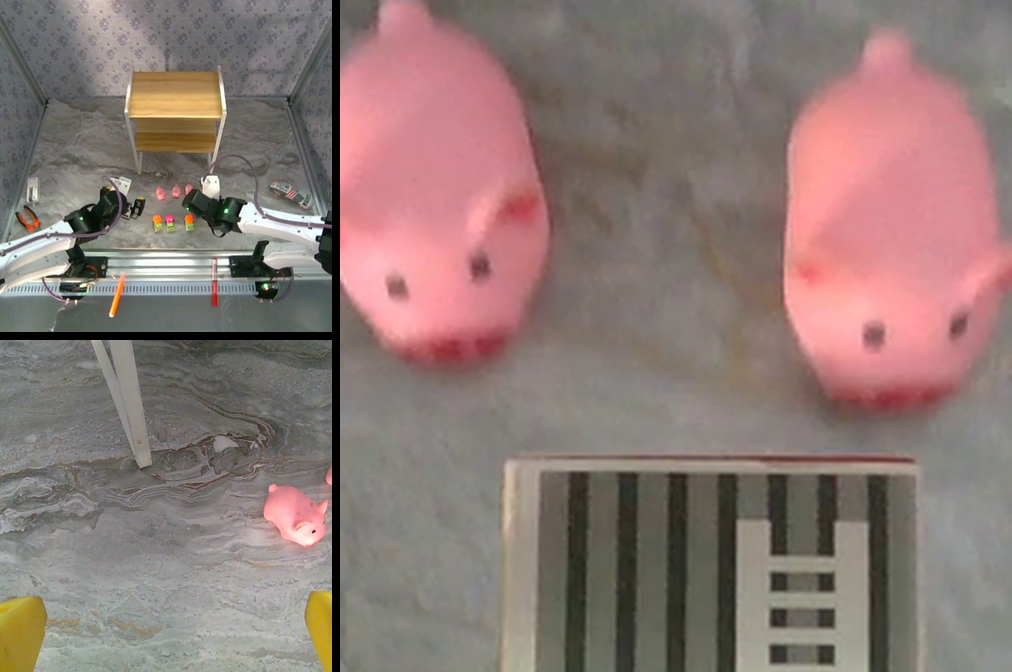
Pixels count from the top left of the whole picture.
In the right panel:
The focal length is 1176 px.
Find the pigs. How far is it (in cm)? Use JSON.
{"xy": [428, 190], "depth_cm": 15.6}
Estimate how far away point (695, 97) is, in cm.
18.7
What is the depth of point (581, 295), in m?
0.179
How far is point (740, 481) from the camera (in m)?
0.071
